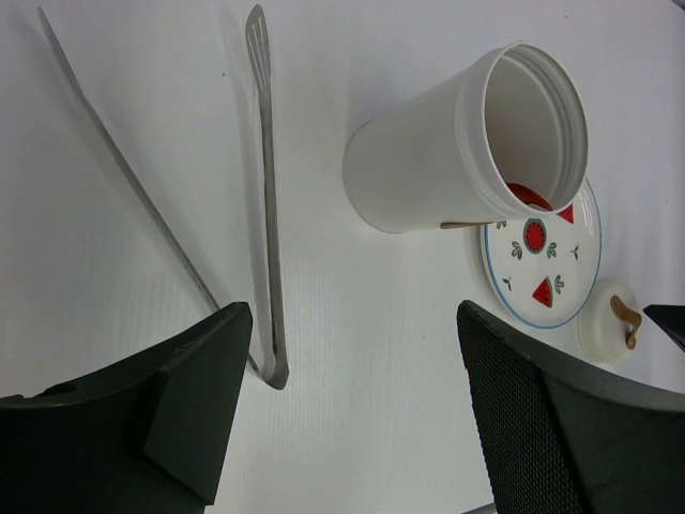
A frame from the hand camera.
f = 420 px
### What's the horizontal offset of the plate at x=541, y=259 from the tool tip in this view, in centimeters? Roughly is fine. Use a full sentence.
To line the gripper up with the plate at x=541, y=259, it needs to move 22 centimeters to the right.

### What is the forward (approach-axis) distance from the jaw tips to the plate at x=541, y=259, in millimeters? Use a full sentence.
The axial distance from the jaws to the plate at x=541, y=259 is 226 millimeters.

